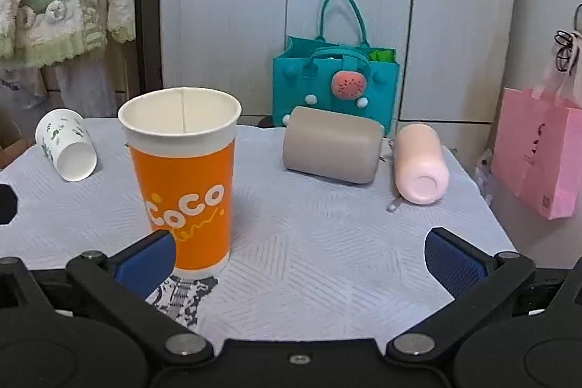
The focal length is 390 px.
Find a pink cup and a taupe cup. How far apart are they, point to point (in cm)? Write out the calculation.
Pink cup: pixel (420, 162), depth ≈ 39.3 cm
Taupe cup: pixel (332, 144), depth ≈ 41.9 cm
Gap in the image plane ≈ 9.4 cm
Depth gap = 41.9 - 39.3 = 2.6 cm
Total distance = √(gap in the image plane² + depth gap²) = √(9.4² + 2.6²) = 9.8 cm
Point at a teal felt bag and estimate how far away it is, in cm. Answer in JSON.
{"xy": [336, 82], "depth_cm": 86.2}
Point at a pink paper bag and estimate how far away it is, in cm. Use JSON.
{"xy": [541, 149], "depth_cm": 79.6}
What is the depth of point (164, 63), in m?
1.04
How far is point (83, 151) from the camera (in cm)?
39.4
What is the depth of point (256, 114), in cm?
111.4
